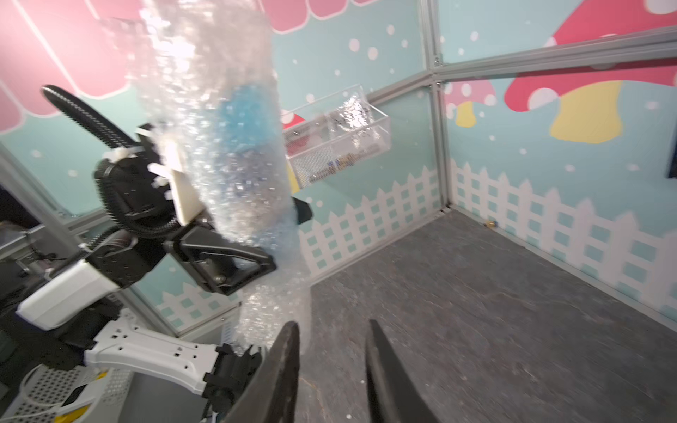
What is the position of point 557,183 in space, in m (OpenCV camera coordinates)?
(0.492, -0.043, 0.518)

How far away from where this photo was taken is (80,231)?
547 mm

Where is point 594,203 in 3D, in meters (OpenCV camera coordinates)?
(0.518, -0.002, 0.468)

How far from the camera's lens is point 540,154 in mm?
530

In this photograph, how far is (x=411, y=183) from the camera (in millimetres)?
827

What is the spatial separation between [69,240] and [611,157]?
1.12 metres

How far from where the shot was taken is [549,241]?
585mm

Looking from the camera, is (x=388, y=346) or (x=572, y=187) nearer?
(x=388, y=346)

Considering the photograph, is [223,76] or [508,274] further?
[508,274]

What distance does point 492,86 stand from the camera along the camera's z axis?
0.57m

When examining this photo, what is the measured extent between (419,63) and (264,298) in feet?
2.37

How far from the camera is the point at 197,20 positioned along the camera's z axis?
0.362 ft

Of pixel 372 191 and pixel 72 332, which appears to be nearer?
pixel 72 332

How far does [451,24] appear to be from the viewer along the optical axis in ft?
1.97

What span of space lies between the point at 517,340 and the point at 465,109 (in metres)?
0.54

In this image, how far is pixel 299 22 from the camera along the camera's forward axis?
569 millimetres

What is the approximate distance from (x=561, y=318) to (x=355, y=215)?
1.739 ft

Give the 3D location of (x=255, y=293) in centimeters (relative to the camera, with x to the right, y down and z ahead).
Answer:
(-7.2, 7.6, 21.7)

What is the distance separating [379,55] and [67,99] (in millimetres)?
639

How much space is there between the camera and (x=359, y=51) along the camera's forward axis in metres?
0.63

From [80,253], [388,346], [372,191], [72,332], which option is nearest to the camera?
[388,346]

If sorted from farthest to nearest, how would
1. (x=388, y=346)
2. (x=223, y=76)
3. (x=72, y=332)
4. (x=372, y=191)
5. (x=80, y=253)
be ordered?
(x=372, y=191)
(x=72, y=332)
(x=80, y=253)
(x=223, y=76)
(x=388, y=346)

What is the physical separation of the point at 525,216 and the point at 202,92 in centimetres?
76.4
